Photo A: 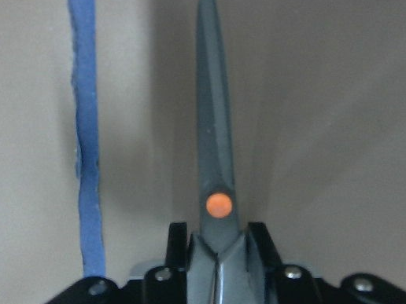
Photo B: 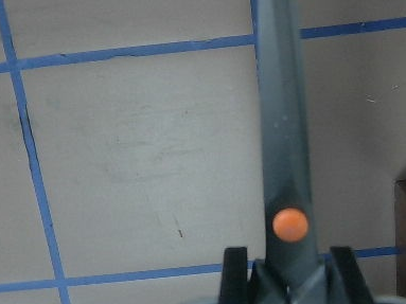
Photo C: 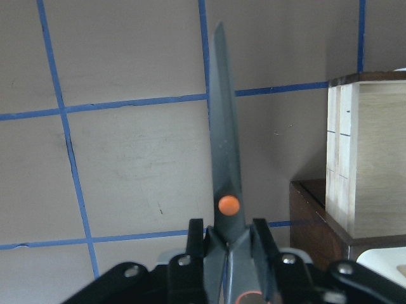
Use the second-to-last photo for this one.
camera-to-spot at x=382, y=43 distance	45.7 centimeters.
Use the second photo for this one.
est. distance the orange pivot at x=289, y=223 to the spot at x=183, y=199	38.3 centimeters.
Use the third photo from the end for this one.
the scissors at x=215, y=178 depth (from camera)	14.6 centimeters.
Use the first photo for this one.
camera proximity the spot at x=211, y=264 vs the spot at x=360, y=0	The spot at x=360, y=0.
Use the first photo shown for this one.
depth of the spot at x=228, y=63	13.5 centimeters.
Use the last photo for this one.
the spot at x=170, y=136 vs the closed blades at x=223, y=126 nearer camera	The closed blades at x=223, y=126.
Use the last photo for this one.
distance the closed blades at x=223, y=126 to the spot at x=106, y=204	44.1 centimeters.
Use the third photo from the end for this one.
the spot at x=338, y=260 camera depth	17.5 centimeters.
